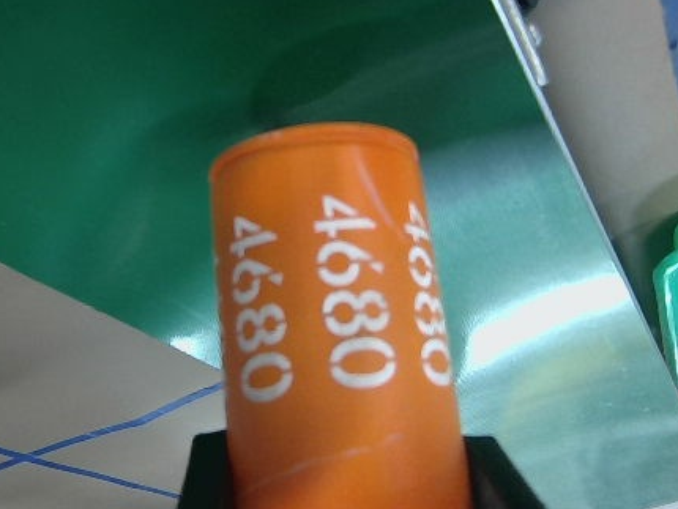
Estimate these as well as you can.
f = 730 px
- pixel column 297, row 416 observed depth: 0.131 m
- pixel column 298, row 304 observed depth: 0.134 m
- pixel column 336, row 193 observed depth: 0.139 m
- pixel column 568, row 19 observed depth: 0.260 m
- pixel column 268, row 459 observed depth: 0.132 m
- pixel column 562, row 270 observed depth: 0.262 m
